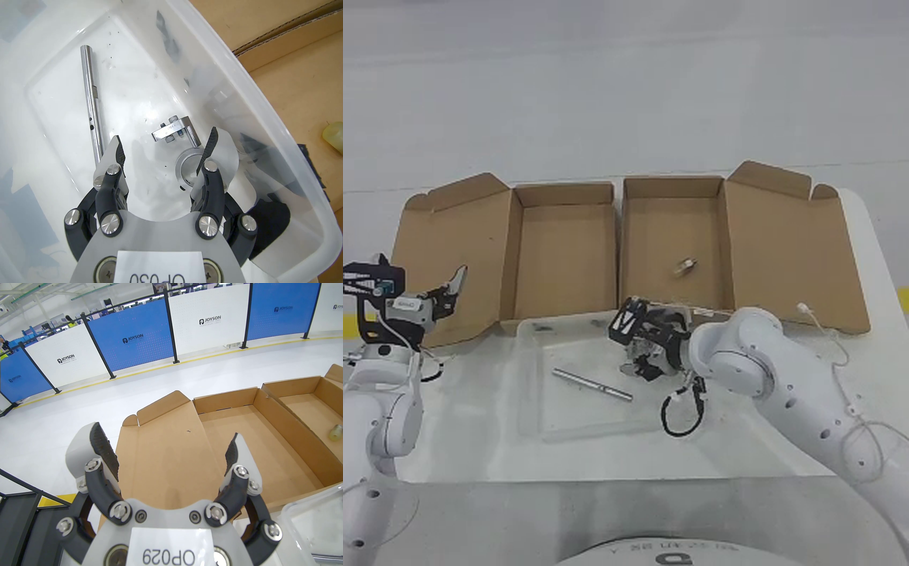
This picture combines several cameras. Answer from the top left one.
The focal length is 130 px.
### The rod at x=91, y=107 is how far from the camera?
6.1 in.

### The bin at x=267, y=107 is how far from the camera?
2.7 in.

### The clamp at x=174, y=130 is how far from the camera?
5.5 in.

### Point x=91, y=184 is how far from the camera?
6.6 in.

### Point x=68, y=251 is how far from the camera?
7.1 in.

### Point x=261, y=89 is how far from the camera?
5.3 in.

